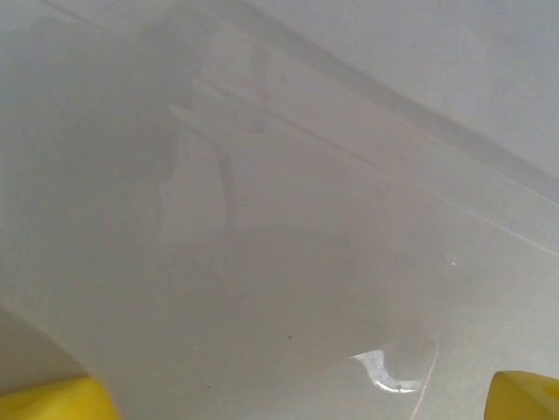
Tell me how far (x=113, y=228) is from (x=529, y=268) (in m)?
0.090

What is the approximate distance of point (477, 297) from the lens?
0.111 m

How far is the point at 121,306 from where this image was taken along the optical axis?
0.277 ft

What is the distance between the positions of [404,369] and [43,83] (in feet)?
0.284

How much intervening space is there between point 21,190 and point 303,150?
4.6cm

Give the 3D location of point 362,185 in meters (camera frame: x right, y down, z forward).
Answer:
(0.015, -0.005, 0.096)

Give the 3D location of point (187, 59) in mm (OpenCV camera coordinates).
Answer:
(-15, -24, 81)

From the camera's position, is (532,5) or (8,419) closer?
(8,419)

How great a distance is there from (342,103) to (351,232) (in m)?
0.024

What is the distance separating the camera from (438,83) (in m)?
0.098

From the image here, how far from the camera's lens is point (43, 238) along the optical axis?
7.9 centimetres

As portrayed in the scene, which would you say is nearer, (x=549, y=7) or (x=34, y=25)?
(x=34, y=25)

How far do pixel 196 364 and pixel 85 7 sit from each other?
6.1 cm

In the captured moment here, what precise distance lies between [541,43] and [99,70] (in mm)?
88

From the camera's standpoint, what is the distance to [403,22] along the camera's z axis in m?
0.093

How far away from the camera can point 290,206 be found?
0.301ft

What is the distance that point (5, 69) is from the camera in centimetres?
7.3

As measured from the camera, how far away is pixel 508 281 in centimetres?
11.3

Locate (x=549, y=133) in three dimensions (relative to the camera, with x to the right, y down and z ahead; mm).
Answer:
(58, -17, 110)

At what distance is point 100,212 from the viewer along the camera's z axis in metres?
0.081
